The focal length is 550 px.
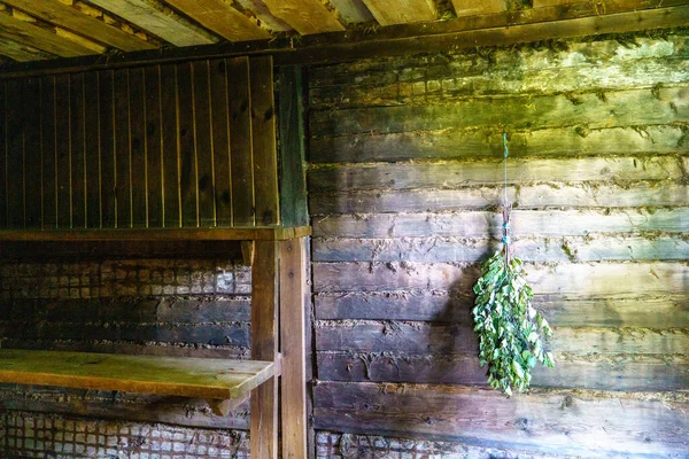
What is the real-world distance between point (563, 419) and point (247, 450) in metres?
1.73

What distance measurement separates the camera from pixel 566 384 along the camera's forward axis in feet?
9.07

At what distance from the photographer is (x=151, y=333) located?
3316 mm

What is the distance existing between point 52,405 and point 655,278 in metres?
3.56

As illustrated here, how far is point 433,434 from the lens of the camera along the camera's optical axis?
9.55 ft

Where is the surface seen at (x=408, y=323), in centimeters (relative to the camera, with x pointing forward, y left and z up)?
(294, -34, -50)

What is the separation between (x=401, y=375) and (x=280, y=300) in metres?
0.76

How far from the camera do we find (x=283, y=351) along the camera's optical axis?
2.84 metres

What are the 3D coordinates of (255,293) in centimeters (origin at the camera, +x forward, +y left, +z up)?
(264, 42, -30)

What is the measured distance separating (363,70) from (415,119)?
0.39 meters

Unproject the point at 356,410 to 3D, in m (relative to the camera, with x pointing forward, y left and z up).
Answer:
(3.01, -0.07, -0.98)

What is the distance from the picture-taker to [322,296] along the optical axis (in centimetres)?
306

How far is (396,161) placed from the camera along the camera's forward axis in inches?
116

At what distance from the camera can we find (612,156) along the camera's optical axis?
271cm

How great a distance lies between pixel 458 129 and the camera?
9.40 feet

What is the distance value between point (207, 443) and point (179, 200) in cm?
144

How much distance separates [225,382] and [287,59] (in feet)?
5.58

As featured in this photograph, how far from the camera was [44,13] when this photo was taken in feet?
8.45
